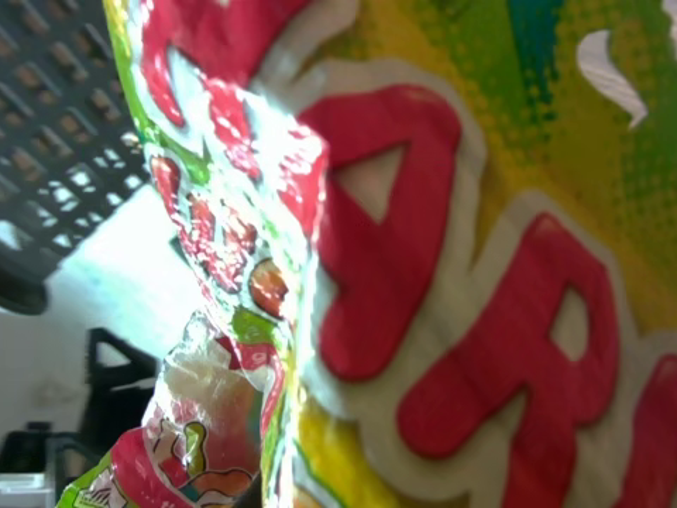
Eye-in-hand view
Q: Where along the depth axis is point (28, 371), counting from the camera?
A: 154.5 cm
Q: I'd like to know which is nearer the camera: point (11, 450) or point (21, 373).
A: point (11, 450)
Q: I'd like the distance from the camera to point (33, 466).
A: 38.6 cm
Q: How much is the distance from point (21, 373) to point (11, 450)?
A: 140.8 cm
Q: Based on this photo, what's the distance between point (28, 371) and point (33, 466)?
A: 141.3 cm
